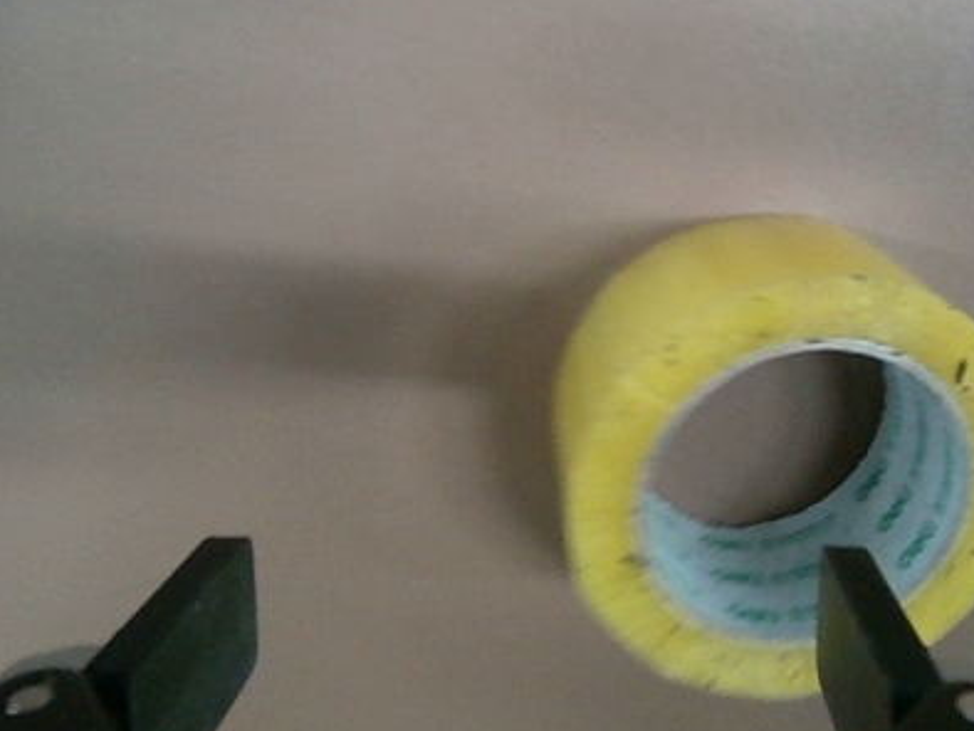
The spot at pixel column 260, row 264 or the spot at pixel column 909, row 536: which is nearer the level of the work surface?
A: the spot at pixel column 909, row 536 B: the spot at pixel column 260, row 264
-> B
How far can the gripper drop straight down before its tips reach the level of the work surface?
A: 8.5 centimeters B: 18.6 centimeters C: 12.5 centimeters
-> A
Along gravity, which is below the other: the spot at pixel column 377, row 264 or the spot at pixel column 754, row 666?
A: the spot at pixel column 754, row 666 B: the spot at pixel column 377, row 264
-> B
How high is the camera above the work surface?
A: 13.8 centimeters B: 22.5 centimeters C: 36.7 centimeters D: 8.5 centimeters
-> B
